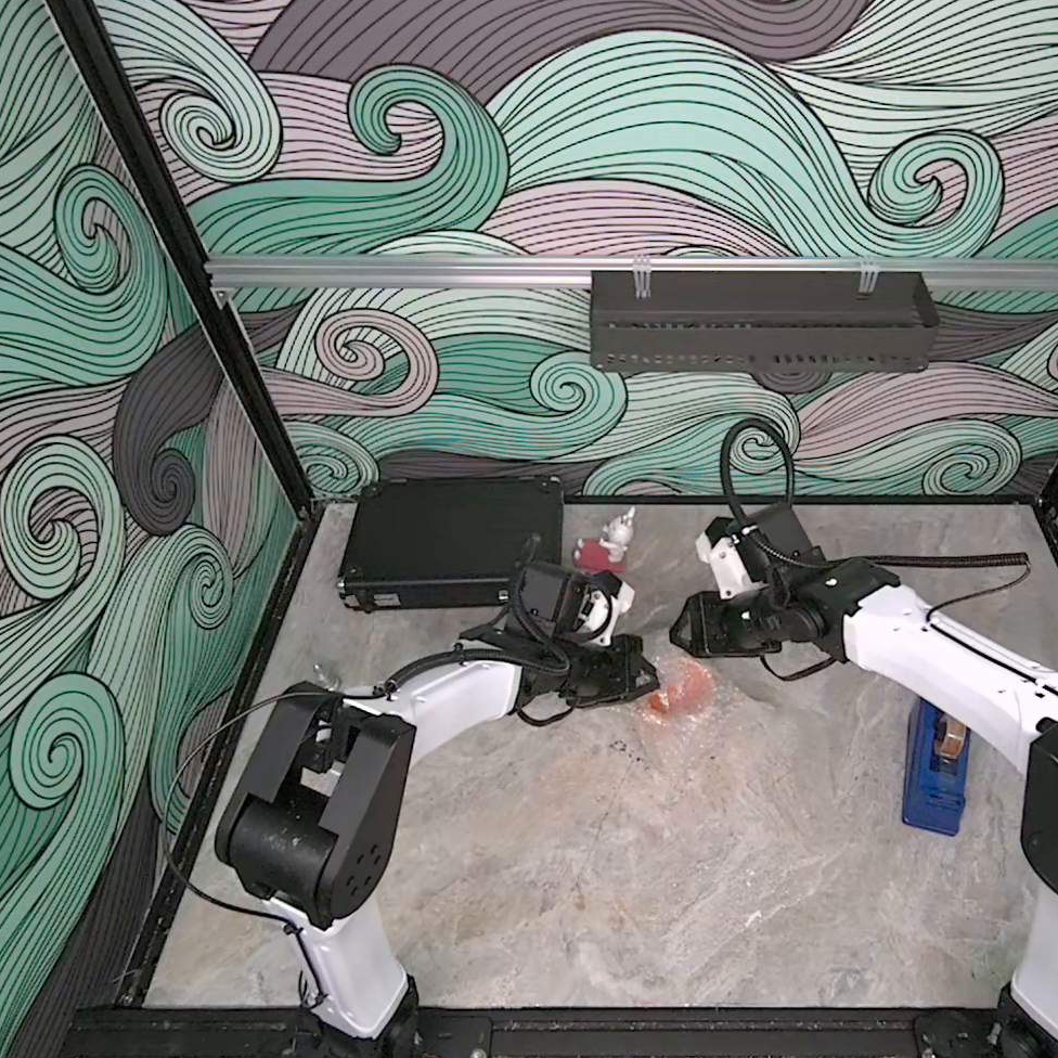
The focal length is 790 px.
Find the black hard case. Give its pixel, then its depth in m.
(422, 529), 1.134 m
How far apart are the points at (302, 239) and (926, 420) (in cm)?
88.1
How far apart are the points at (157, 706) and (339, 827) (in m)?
0.575
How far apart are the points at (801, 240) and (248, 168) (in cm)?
64.5
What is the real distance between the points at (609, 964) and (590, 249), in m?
0.814
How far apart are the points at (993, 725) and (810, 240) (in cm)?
65.9
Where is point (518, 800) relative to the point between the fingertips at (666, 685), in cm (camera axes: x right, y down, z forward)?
-17.2, 13.6, 0.9
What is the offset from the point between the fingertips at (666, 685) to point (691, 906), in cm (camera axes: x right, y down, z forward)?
2.5, 22.7, -6.8
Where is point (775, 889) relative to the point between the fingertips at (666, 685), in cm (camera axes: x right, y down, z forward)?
11.7, 21.3, -5.7
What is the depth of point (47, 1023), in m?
0.741
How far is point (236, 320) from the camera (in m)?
1.036
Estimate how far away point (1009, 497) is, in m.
1.272
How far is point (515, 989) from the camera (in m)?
0.793
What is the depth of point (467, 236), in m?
0.948
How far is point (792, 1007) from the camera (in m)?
0.793
